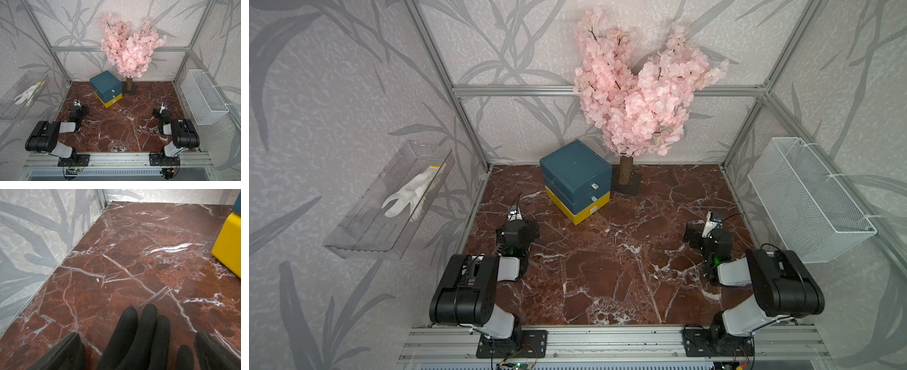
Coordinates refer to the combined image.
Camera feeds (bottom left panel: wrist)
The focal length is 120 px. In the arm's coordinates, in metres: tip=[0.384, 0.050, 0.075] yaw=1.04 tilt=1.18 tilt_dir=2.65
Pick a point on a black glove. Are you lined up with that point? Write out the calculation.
Black glove: pixel (144, 330)
Going straight down, the gripper lands at: (141, 349)
Error right in the image: about 0.005 m
Error up in the image: about 0.018 m
Image right, in the arm's axes = (cos(yaw), sin(yaw)) = (cos(1.04), sin(1.04)) = (0.506, 0.862)
Image up, in the arm's axes = (-sin(yaw), cos(yaw)) = (-0.862, 0.506)
Move = error right * image right + error up * image up = 0.005 * (0.506, 0.862) + 0.018 * (-0.862, 0.506) = (-0.013, 0.013) m
Goal = tip + move = (0.384, 0.050) + (-0.013, 0.013) = (0.371, 0.063) m
Length of the move = sqrt((-0.013)^2 + 0.013^2) = 0.018 m
Lined up (within 0.02 m)? 0.018 < 0.02, so yes
